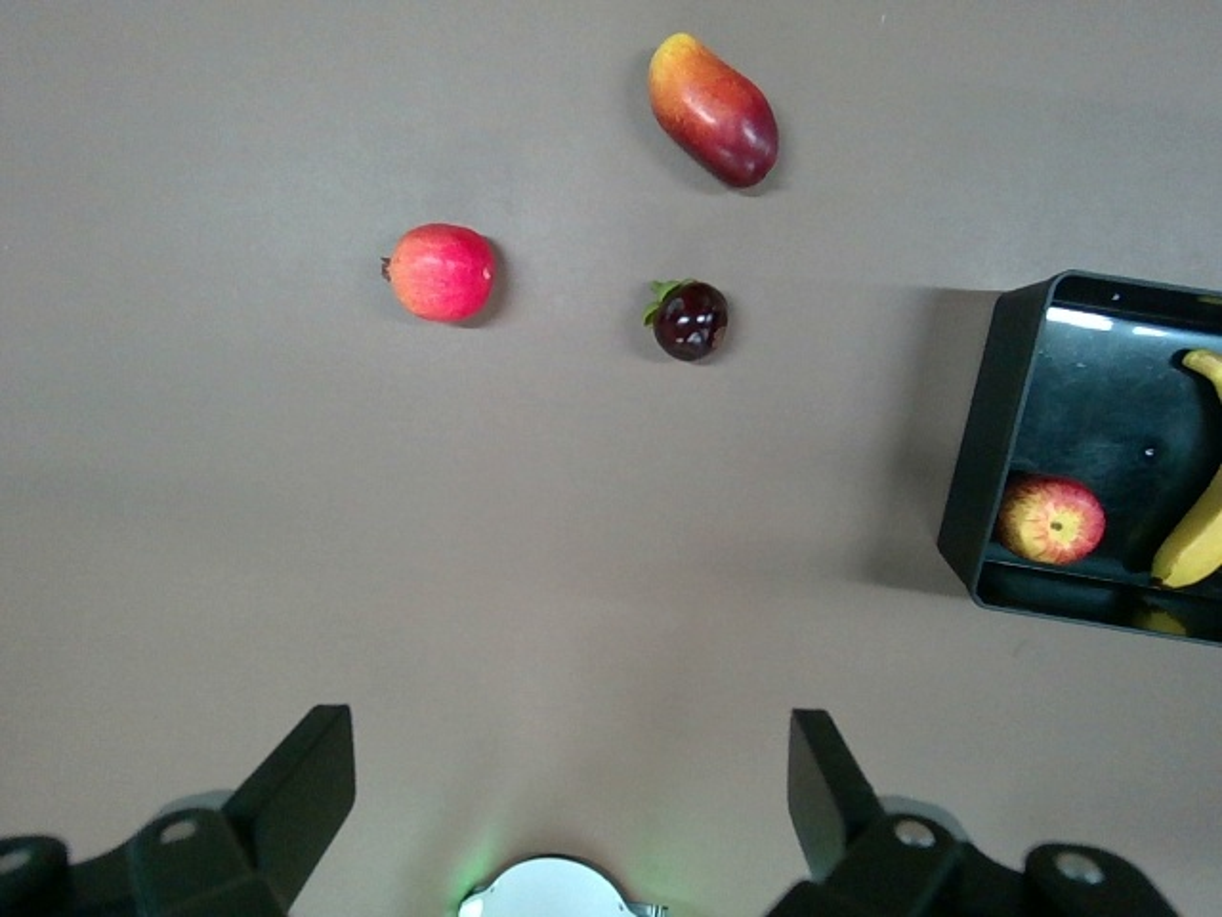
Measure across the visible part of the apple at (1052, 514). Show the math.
Real size: about 6.8 cm
Edge pixels: (1043, 562), (1060, 476)
Size in the image = sqrt((1060 - 1043)^2 + (562 - 476)^2) = 88 px
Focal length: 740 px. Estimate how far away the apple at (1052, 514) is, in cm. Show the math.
Depth = focal length * real size / size in the image = 740 * 6.8 / 88 = 57.2 cm
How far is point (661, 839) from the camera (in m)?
0.705
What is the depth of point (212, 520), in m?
0.674
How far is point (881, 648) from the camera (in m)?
0.654
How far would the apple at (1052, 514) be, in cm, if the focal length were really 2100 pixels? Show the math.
Depth = focal length * real size / size in the image = 2100 * 6.8 / 88 = 162.3 cm
